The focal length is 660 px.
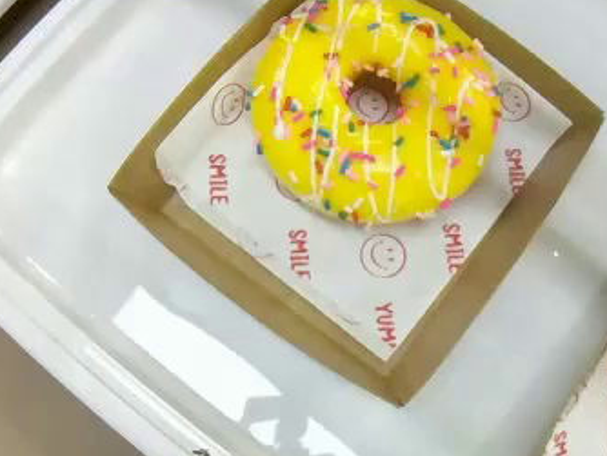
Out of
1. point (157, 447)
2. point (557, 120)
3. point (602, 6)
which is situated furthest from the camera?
point (602, 6)

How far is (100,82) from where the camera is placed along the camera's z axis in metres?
0.26

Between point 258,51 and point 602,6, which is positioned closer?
point 258,51

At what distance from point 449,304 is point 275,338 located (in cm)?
6.6

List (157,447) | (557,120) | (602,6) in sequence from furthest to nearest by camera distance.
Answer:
1. (602,6)
2. (557,120)
3. (157,447)

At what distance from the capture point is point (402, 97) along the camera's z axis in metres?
0.24

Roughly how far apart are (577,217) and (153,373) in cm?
18.1

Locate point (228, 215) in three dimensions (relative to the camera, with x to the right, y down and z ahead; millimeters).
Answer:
(-29, -5, 253)

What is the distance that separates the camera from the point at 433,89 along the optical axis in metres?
0.23

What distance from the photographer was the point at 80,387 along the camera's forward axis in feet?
0.71

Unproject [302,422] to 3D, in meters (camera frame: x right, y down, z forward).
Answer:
(-0.001, 0.071, 0.233)

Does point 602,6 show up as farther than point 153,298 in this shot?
Yes

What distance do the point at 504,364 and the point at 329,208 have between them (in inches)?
3.55

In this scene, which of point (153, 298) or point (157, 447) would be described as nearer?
point (157, 447)

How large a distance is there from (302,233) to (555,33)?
0.498ft

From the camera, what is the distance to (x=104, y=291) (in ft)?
0.80

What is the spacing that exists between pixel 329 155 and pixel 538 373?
0.12 metres

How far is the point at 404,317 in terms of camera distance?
24.4cm

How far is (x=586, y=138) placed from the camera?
0.783 ft

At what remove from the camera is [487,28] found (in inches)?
9.72

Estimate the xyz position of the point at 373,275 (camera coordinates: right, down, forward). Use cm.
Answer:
(2.6, 1.8, 24.8)

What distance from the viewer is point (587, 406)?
0.23 m

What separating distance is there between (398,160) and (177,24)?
0.12 m
